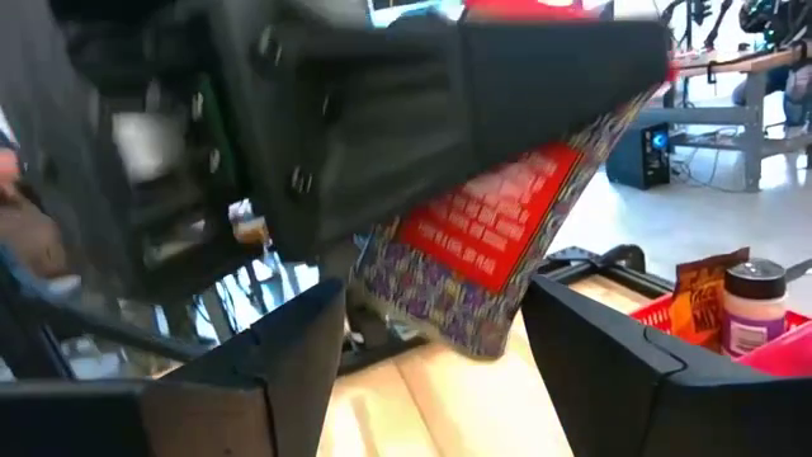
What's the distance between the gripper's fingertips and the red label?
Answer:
2.6 cm.
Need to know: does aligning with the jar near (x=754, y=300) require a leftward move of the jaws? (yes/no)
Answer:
No.
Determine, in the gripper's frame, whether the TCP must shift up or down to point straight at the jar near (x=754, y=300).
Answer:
Down.
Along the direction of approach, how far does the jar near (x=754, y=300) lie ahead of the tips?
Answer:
23.4 cm.
